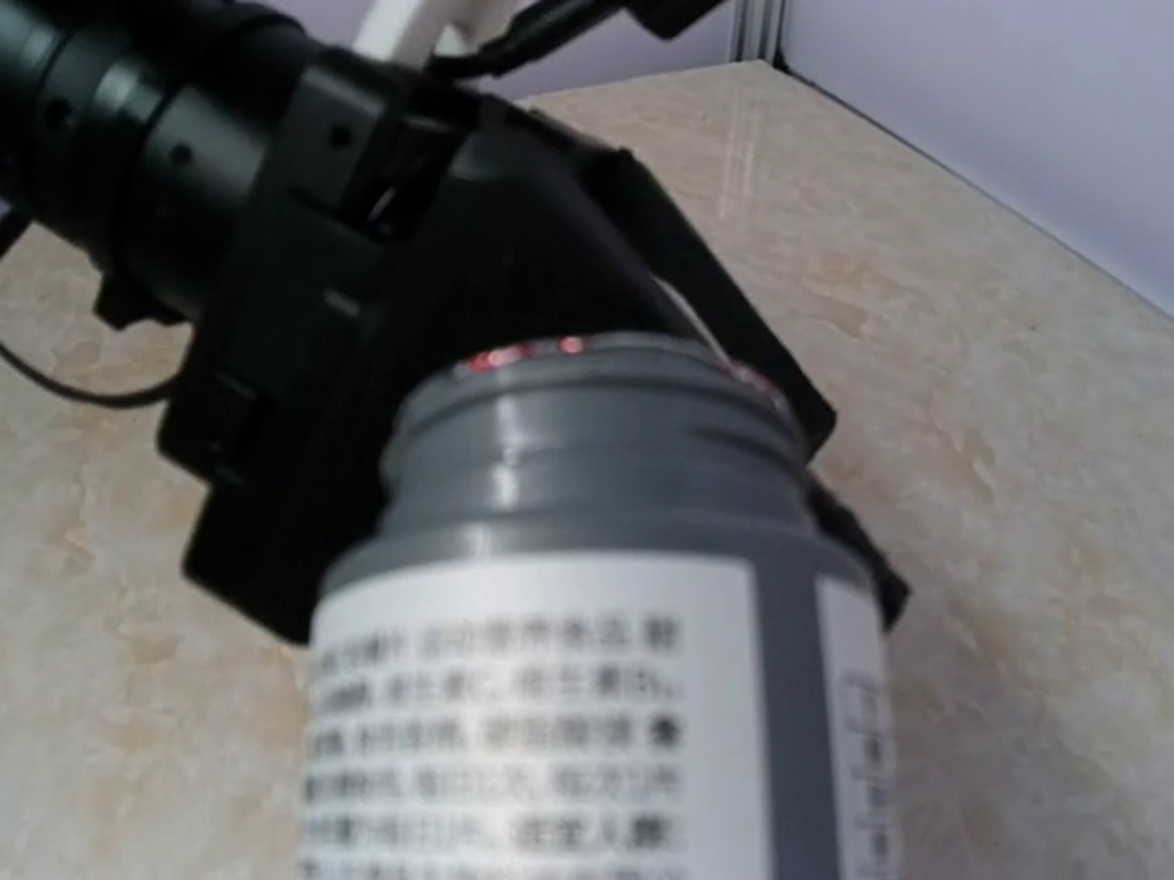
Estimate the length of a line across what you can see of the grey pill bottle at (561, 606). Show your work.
Actual size ≈ 4.4 cm
Edge pixels: (321, 606), (875, 606)
Apparent size = 875 − 321 = 554 px
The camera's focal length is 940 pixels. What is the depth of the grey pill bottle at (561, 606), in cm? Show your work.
Distance = focal length × actual size / apparent size = 940 × 4.4 / 554 = 7.5 cm
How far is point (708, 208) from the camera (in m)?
0.571
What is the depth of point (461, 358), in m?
0.098
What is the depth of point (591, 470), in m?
0.069
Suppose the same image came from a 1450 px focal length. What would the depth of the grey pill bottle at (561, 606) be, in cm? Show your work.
Distance = focal length × actual size / apparent size = 1450 × 4.4 / 554 = 11.5 cm
